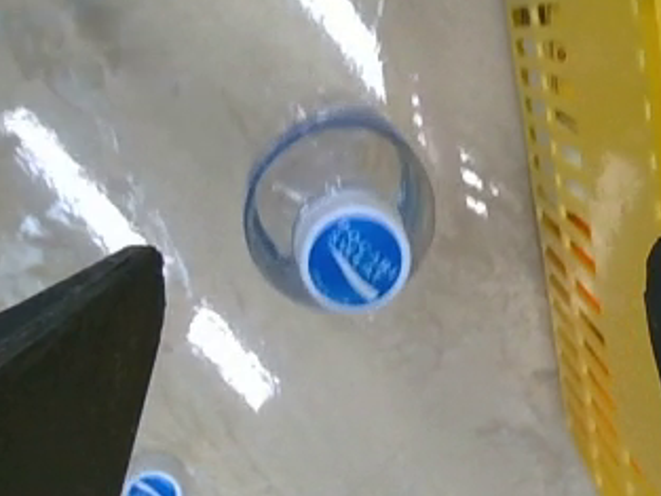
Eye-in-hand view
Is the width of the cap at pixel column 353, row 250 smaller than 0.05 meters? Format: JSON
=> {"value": true}
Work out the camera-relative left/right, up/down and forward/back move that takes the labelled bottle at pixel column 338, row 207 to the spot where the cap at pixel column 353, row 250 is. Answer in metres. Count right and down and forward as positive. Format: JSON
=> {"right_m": 0.004, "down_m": 0.011, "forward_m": -0.001}
